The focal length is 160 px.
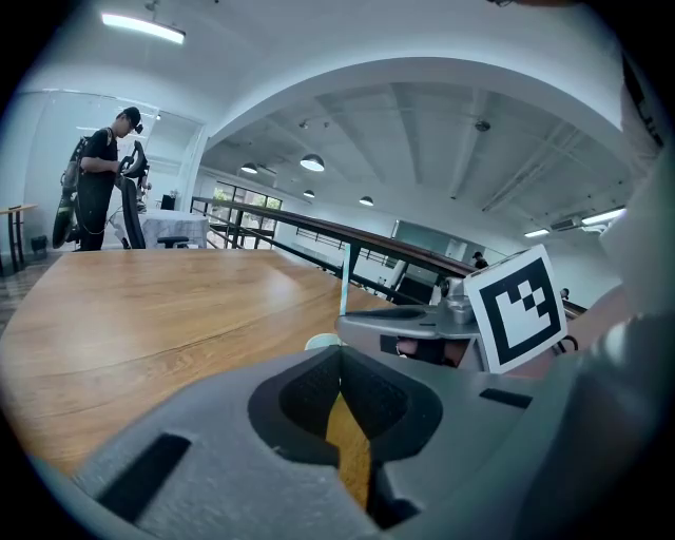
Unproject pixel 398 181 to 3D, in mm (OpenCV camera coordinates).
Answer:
(2350, -3436, 5619)

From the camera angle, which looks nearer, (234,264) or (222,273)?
(222,273)

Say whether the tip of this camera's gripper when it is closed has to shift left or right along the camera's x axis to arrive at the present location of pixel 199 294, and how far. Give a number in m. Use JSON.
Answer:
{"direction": "left", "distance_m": 0.326}

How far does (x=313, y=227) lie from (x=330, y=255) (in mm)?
6780

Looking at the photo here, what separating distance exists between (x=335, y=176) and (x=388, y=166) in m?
2.770

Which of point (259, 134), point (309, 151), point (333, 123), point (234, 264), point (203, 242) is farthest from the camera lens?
point (309, 151)

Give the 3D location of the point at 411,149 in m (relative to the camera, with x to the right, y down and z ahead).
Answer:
(1.924, -3.148, 3.387)

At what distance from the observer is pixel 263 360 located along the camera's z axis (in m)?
0.210

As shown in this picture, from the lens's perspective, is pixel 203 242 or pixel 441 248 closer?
pixel 203 242

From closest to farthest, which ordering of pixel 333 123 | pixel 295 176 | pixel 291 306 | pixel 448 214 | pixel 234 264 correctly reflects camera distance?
pixel 291 306, pixel 234 264, pixel 333 123, pixel 448 214, pixel 295 176

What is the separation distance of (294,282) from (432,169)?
5.515 m

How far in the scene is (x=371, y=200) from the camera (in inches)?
214.69

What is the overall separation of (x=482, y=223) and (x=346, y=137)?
18.369 ft

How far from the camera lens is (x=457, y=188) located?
4.147m

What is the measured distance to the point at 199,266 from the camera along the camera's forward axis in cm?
41.7

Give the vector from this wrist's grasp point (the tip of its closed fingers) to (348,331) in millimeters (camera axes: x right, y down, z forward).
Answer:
(2, 9, 41)

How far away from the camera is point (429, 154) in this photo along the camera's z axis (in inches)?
132.54

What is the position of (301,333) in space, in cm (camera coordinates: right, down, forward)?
(-7.5, 13.0, 30.1)

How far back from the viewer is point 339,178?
6.581m

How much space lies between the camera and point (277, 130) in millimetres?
3495

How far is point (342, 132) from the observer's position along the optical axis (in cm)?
341.3

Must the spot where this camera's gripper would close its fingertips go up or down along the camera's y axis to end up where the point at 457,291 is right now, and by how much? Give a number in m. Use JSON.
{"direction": "up", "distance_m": 0.032}

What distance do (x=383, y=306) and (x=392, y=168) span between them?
18.788ft

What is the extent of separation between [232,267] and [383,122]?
4.205 meters

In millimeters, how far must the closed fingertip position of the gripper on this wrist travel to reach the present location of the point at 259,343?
206

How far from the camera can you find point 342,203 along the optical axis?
22.462 ft

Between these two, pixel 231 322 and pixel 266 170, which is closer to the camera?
pixel 231 322
